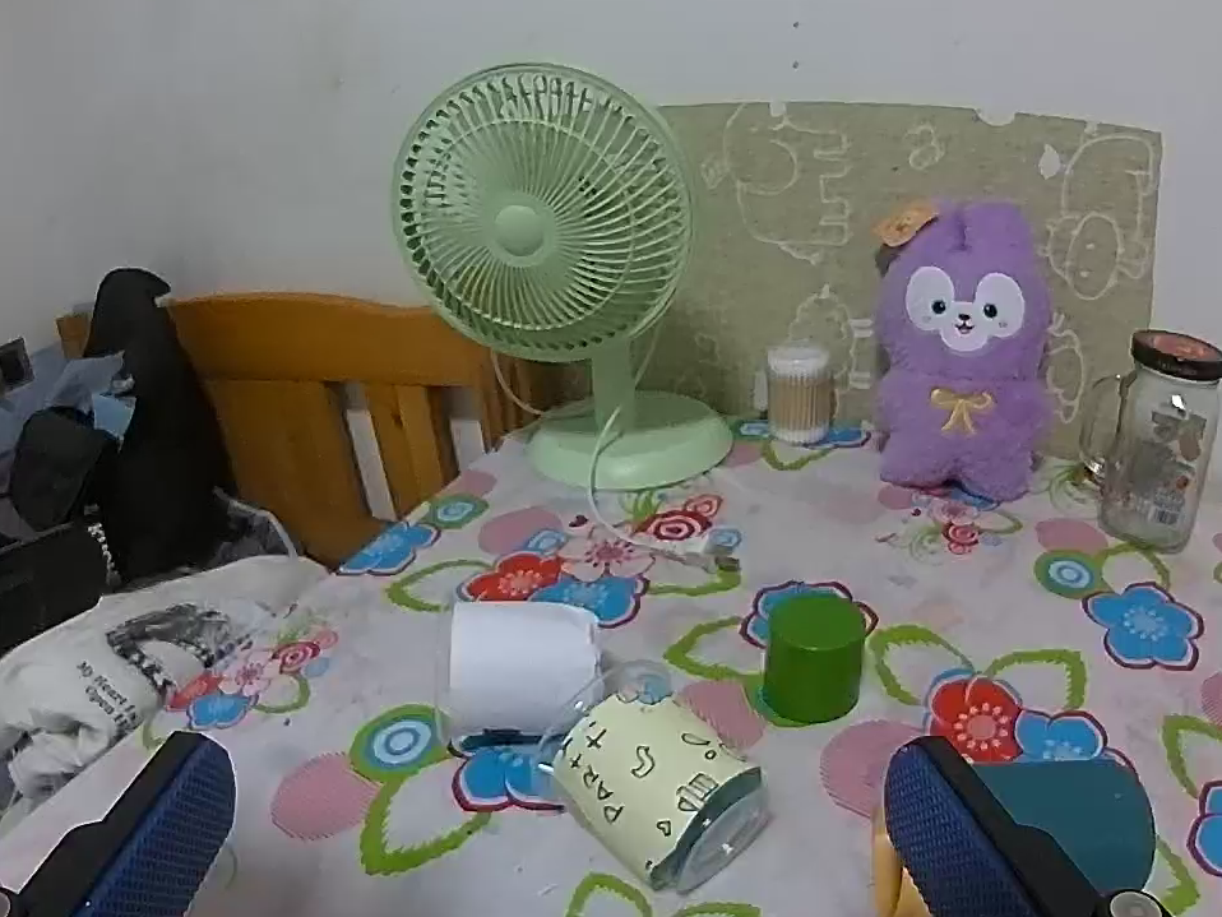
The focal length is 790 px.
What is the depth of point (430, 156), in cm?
50.0
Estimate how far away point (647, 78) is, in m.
0.599
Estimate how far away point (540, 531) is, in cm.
56.7
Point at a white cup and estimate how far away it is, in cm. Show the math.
Location: (521, 672)
Edge pixels: (448, 671), (602, 671)
Size in pixels = 602 - 448 = 154 px
True size ≈ 7.0 cm
Distance = focal length × true size / size in pixels = 790 × 7.0 / 154 = 35.9 cm
